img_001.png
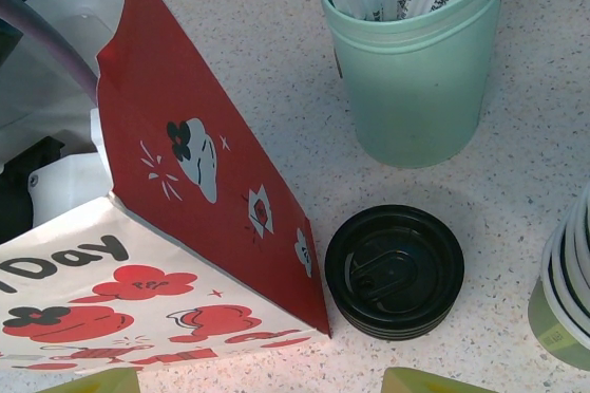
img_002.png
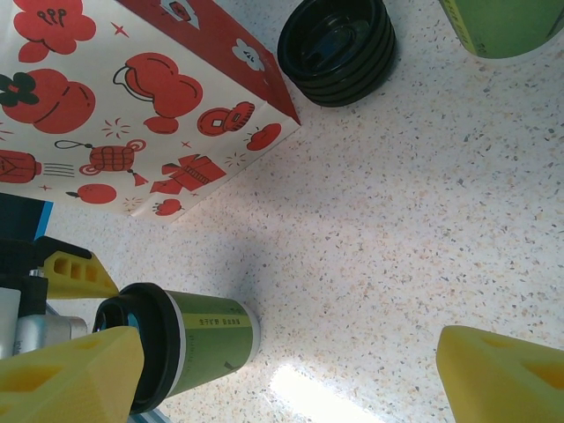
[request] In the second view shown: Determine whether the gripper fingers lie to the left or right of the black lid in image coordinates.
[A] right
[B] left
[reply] A
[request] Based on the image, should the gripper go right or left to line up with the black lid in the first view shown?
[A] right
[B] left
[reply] A
